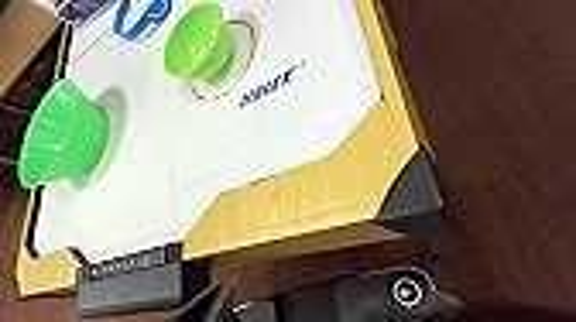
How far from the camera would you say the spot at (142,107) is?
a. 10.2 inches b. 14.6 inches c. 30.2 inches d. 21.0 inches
d
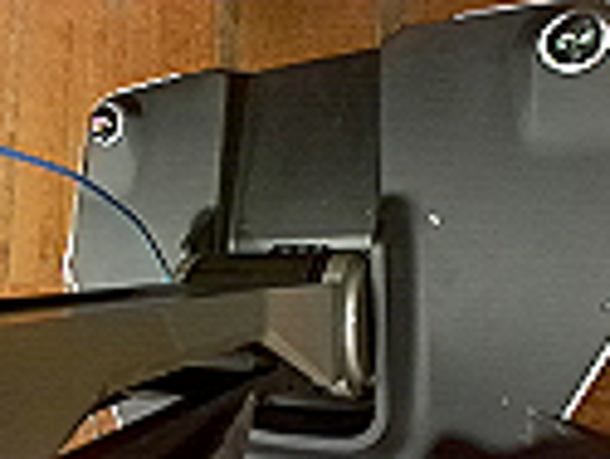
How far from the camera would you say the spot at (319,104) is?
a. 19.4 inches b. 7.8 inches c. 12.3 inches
a
